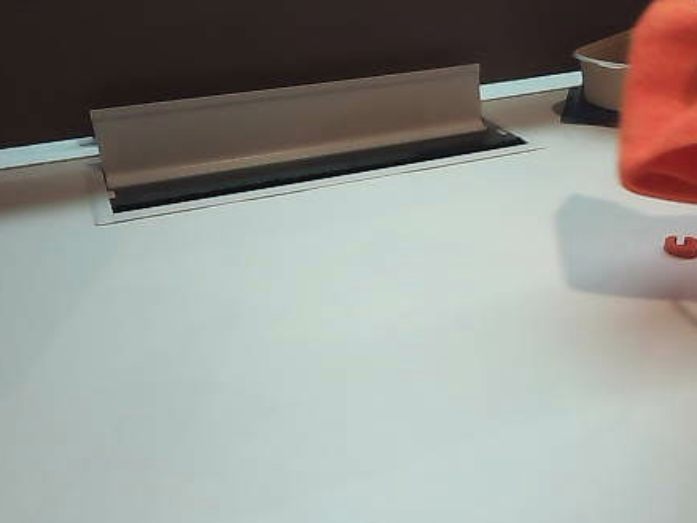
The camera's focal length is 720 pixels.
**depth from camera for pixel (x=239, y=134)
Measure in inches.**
26.6

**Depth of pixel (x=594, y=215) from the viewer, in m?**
0.537

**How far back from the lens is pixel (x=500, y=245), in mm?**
503

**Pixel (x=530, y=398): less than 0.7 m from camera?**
Yes.

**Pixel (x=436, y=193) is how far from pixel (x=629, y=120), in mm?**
198

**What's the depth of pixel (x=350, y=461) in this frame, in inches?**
12.8

